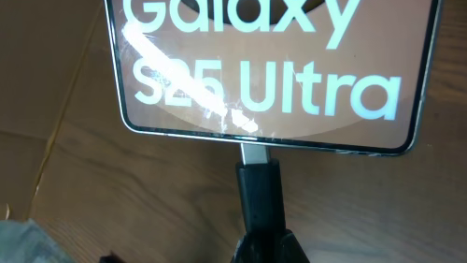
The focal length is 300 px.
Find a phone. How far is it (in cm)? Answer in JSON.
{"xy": [276, 62], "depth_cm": 7.8}
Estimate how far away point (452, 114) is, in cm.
32.5
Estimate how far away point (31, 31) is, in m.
0.68
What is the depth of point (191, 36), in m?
0.08
